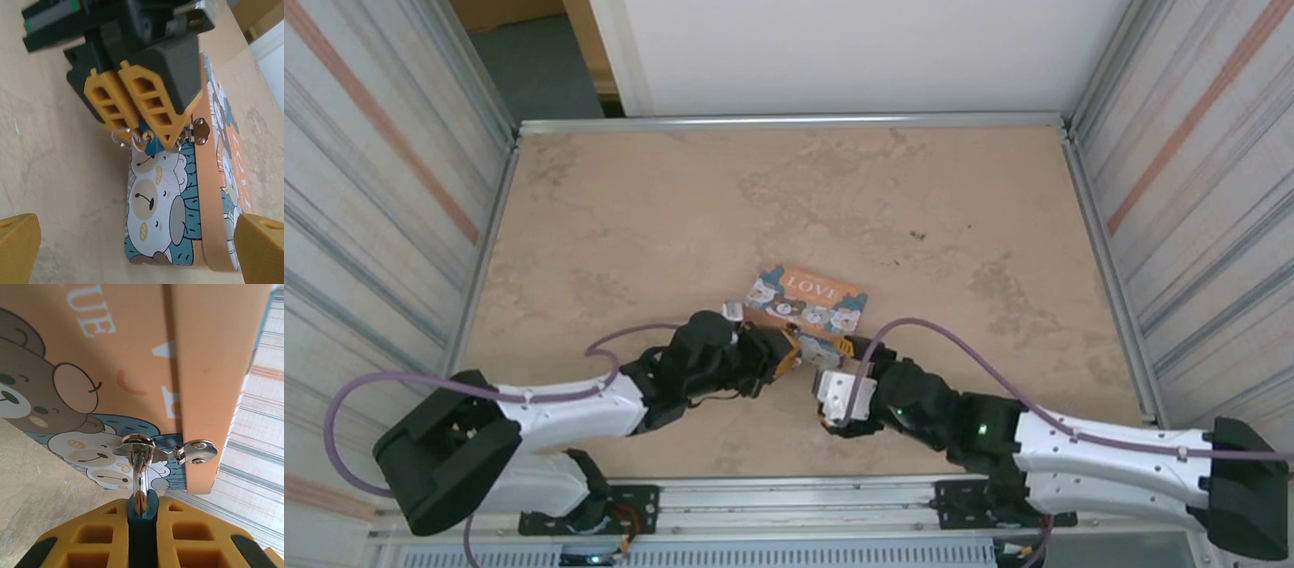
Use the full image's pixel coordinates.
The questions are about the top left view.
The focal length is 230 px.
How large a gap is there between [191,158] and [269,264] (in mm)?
93

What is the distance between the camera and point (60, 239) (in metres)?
0.186

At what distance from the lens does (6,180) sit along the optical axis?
18.1 cm

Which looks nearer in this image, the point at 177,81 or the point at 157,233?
the point at 177,81

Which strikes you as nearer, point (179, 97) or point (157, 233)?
point (179, 97)

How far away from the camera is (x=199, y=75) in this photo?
13.0cm

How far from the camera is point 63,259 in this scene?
7.15 inches

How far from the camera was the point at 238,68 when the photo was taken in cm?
54.0

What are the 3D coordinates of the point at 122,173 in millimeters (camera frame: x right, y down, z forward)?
(-20, 34, 245)

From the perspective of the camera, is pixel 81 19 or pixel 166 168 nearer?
pixel 81 19

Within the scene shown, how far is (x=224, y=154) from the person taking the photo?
171 millimetres

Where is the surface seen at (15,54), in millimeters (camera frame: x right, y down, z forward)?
(-127, -89, 228)

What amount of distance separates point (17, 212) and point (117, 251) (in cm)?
9.3

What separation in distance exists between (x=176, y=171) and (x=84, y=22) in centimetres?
11.1

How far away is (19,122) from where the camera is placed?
0.671 ft

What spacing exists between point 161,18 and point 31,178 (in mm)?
159

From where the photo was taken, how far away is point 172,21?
0.385ft

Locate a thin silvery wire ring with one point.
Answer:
(123, 136)
